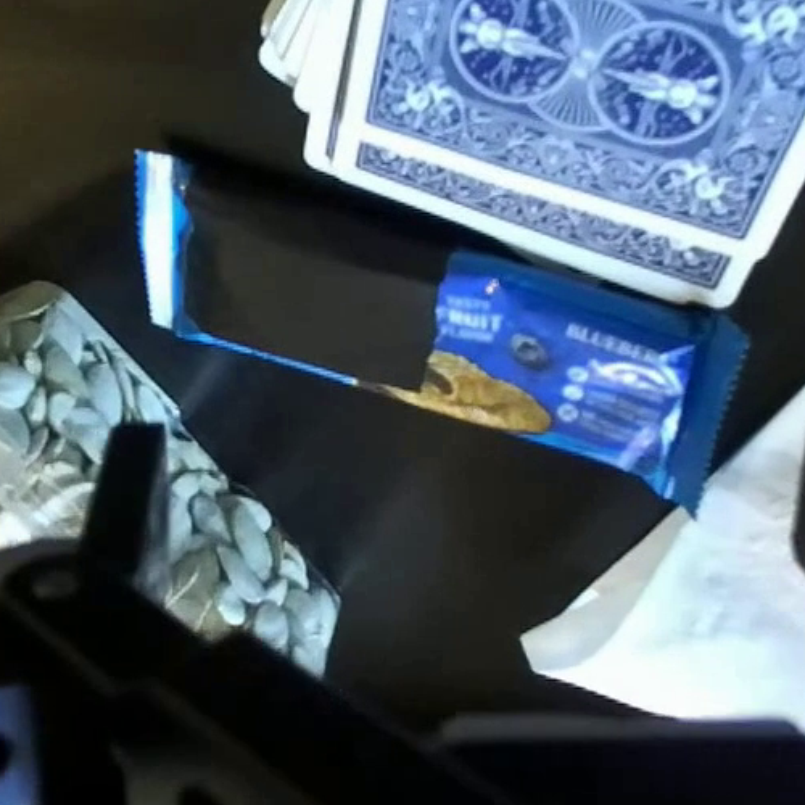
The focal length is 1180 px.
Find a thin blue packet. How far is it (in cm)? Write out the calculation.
Location: (322, 285)
Opposite edges: (140, 235), (722, 417)
Apparent size = √((722 − 140)² + (417 − 235)²) = 610 px
True size ≈ 14.0 cm
Depth = focal length × true size ÷ apparent size = 1180 × 14.0 ÷ 610 = 27.1 cm
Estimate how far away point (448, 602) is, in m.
0.349
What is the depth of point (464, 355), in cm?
26.9
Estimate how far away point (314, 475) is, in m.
0.337
